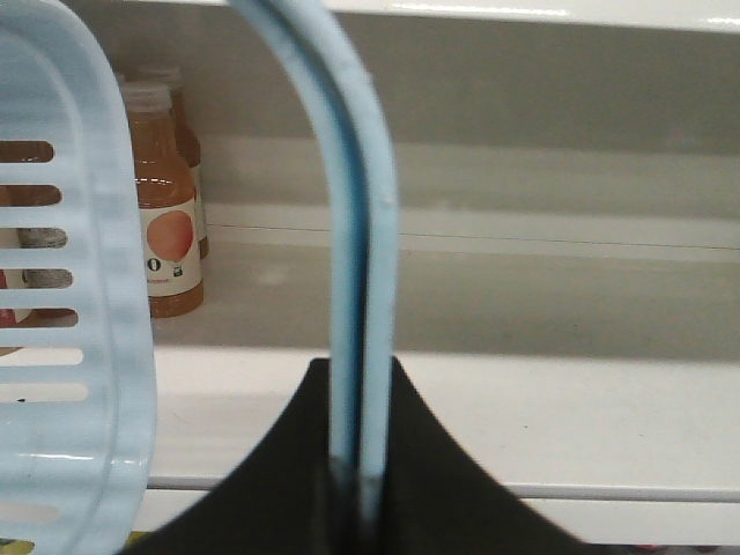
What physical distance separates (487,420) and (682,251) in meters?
0.394

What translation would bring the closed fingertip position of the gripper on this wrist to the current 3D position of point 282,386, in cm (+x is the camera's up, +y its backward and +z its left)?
(-6.9, -30.2, 5.5)

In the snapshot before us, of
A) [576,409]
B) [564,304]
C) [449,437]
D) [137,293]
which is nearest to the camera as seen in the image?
[449,437]

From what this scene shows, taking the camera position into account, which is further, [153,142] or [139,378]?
[153,142]

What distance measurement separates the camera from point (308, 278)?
569 mm

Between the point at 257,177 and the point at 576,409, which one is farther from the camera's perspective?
the point at 257,177

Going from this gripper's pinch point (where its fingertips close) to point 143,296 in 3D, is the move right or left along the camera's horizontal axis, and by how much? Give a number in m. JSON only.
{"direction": "left", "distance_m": 0.082}

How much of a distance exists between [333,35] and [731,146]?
2.168 ft

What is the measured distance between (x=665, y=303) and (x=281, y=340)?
37.7 centimetres

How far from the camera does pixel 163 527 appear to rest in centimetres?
6.3

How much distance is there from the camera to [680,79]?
575 mm

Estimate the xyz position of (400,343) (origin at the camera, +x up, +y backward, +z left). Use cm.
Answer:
(-7.7, -48.0, -3.7)

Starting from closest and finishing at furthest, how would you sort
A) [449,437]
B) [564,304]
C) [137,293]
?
[449,437], [137,293], [564,304]

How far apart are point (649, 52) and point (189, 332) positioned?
50.7 centimetres

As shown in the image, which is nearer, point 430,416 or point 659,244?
point 430,416

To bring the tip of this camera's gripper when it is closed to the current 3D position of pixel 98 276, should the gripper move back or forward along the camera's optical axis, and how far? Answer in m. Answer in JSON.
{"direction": "forward", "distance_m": 0.100}

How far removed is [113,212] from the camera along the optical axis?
0.216 metres

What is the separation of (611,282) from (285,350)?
1.145ft

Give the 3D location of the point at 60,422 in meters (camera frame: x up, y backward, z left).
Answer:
(-0.073, -0.248, 0.127)

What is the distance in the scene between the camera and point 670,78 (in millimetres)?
575

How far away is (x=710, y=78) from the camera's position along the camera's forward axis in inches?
22.57

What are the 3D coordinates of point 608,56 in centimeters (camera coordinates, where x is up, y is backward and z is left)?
(19.2, -56.6, -24.7)

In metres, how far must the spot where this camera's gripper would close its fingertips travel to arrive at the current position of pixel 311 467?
0.045

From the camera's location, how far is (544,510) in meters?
0.359

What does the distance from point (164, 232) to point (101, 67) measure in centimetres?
27.2

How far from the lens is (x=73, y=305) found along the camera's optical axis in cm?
22.8

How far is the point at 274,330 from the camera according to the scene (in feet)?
1.605
